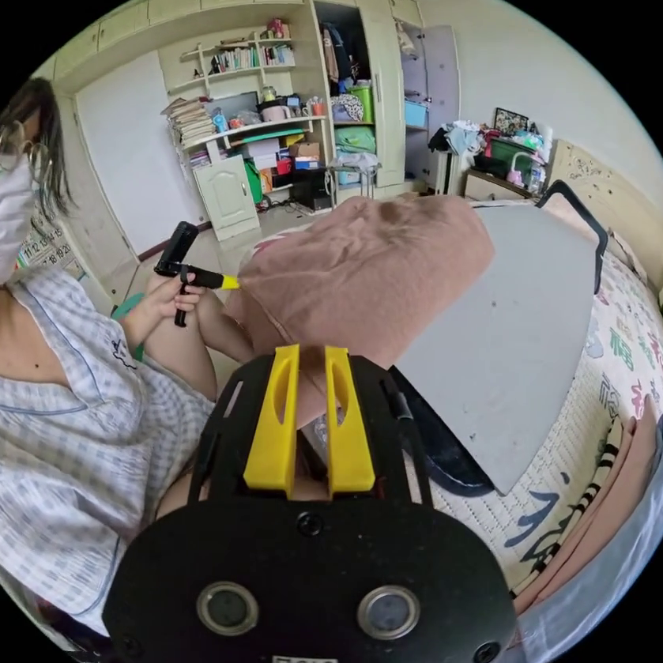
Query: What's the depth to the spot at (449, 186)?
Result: Around 1.66 metres.
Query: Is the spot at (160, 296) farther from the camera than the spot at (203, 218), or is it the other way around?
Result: That would be the spot at (203, 218).
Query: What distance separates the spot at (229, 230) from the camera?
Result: It's 1.77 metres away.
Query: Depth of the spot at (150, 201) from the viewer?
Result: It's about 1.61 metres away.
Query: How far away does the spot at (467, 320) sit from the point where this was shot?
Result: It's about 0.23 metres away.
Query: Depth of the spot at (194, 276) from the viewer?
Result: The depth is 0.30 metres.
